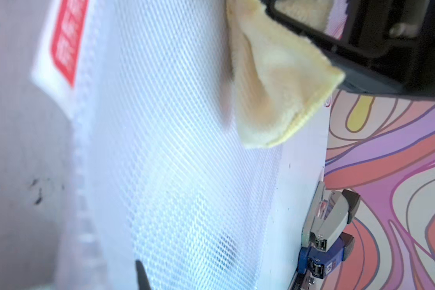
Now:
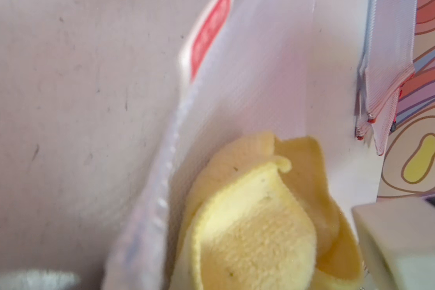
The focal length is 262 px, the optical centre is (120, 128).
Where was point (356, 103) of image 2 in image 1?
hidden
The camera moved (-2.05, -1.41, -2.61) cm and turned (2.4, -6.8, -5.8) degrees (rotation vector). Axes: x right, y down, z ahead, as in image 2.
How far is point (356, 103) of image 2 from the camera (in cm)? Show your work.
Match in image 1: hidden, so can't triangulate
Depth ≈ 29.4 cm
